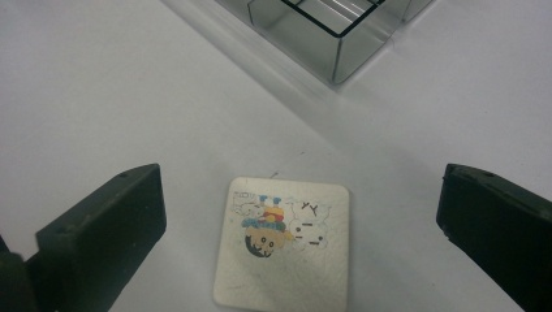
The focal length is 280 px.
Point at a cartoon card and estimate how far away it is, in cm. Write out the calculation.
Location: (283, 267)
Endpoints: (222, 242), (348, 250)
Size in the image = sqrt((348 - 222)^2 + (250 - 242)^2) = 126 px
Real size: about 5.8 cm
Depth = focal length * real size / size in the image = 280 * 5.8 / 126 = 12.9 cm
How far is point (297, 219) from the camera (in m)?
0.133
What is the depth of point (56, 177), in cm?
15.5
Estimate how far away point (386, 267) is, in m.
0.127
